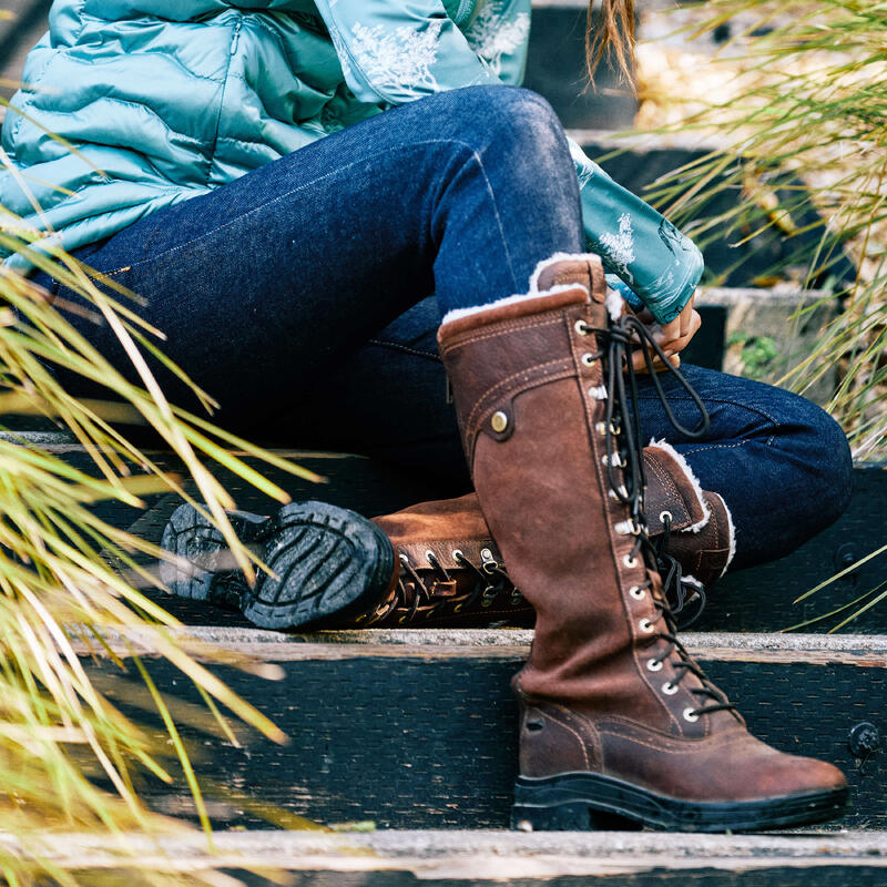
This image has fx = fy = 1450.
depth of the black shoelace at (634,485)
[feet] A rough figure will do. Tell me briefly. Maybe 4 ft.
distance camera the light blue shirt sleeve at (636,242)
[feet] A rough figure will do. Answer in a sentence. I'd say 5 ft.
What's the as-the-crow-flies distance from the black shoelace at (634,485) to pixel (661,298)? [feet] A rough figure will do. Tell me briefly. roughly 1 ft
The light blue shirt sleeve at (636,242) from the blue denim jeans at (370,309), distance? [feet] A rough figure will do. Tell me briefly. Straight line: 1 ft.
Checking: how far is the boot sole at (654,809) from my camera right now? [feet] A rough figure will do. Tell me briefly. Roughly 4 ft from the viewpoint.
